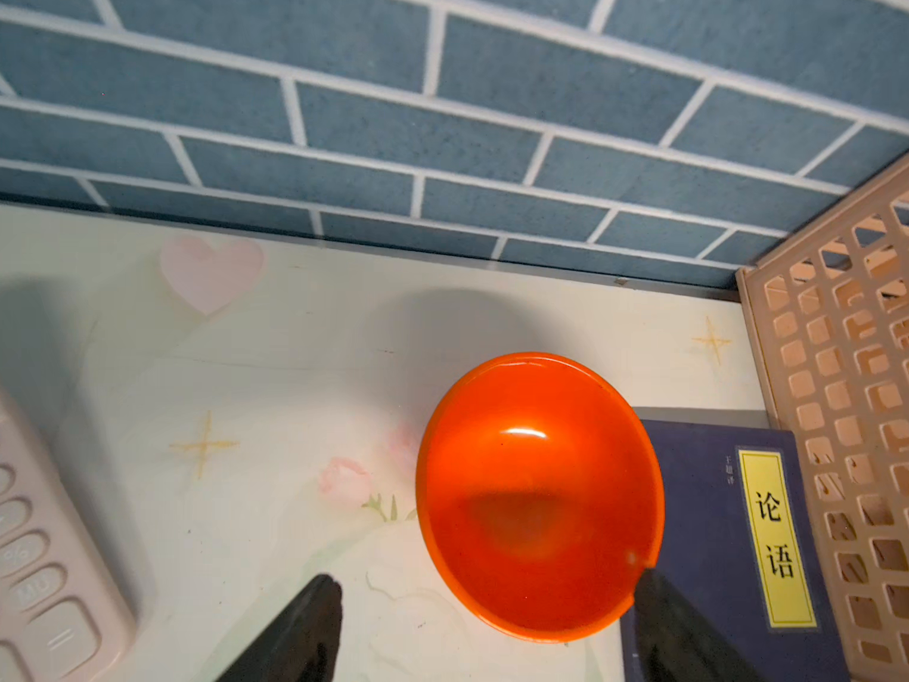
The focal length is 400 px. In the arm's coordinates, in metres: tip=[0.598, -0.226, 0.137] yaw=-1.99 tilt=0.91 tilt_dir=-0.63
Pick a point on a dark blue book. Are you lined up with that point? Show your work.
Dark blue book: at (738, 561)
Where the gripper would land, going straight down: (443, 562)
Offset right in the picture ≈ 0.178 m
Offset up in the picture ≈ -0.004 m
Picture right, in the arm's axes = (cos(yaw), sin(yaw)) = (cos(-1.99), sin(-1.99)) = (-0.407, -0.913)
Picture up, in the arm's axes = (-sin(yaw), cos(yaw)) = (0.913, -0.407)
Move = offset right * picture right + offset up * picture up = 0.178 * (-0.407, -0.913) + (-0.004) * (0.913, -0.407) = (-0.076, -0.161) m
Goal = tip + move = (0.598, -0.226) + (-0.076, -0.161) = (0.522, -0.387) m
Distance to move = sqrt((-0.076)^2 + (-0.161)^2) = 0.178 m
Lined up (within 0.02 m)? 0.178 >= 0.02, so no
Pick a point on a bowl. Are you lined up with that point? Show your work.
Bowl: at (540, 494)
Where the gripper would land, going straight down: (443, 562)
Offset right in the picture ≈ 0.059 m
Offset up in the picture ≈ 0.027 m
Picture right, in the arm's axes = (cos(yaw), sin(yaw)) = (cos(-1.99), sin(-1.99)) = (-0.407, -0.913)
Picture up, in the arm's axes = (-sin(yaw), cos(yaw)) = (0.913, -0.407)
Move = offset right * picture right + offset up * picture up = 0.059 * (-0.407, -0.913) + 0.027 * (0.913, -0.407) = (0.001, -0.065) m
Goal = tip + move = (0.598, -0.226) + (0.001, -0.065) = (0.599, -0.291) m
Distance to move = sqrt(0.001^2 + (-0.065)^2) = 0.065 m
Lined up (within 0.02 m)? 0.065 >= 0.02, so no
